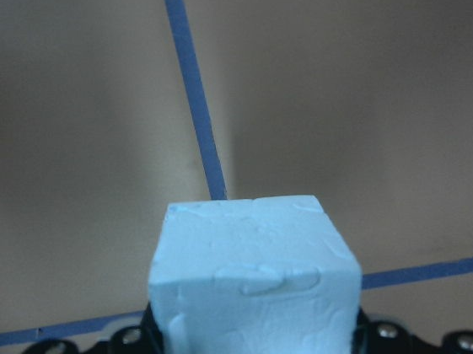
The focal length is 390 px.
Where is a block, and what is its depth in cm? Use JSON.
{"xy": [254, 276], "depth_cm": 10.8}
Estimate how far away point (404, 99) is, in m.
0.209
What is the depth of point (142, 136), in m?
0.227
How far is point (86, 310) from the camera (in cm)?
25.3
